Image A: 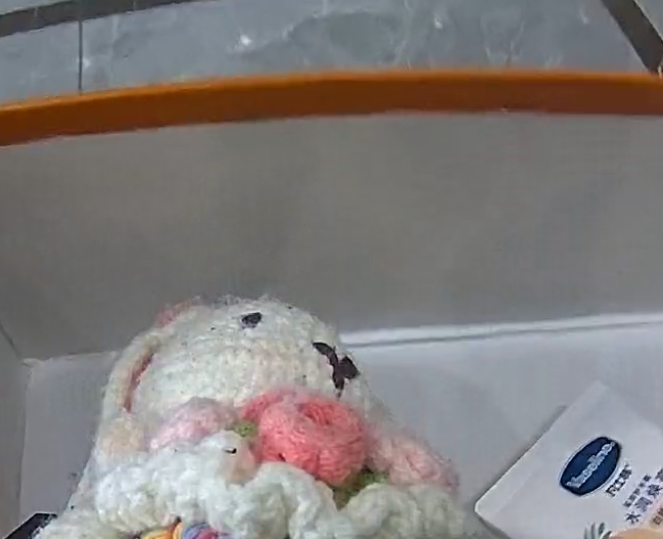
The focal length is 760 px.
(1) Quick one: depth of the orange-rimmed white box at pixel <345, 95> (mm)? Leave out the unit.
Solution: 158
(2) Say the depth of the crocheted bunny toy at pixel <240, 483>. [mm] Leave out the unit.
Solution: 85
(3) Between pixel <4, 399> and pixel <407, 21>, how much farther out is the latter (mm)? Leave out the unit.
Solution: 746
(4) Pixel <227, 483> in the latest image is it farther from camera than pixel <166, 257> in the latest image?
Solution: no
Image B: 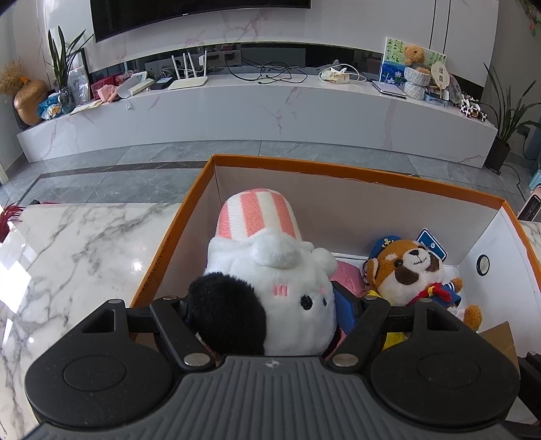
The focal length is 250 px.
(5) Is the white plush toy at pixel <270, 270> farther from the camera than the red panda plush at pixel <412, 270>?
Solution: no
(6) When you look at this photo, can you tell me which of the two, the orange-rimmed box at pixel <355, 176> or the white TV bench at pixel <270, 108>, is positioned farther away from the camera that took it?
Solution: white TV bench
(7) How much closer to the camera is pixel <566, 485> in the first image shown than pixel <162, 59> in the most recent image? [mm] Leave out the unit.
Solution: 932
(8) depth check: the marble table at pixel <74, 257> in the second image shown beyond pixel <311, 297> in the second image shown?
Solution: yes
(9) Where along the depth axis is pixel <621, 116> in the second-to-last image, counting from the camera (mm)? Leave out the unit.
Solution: 168
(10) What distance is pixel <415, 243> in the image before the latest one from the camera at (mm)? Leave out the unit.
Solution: 203
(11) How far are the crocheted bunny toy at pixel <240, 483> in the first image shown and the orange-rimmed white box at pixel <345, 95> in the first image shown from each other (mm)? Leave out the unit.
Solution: 96
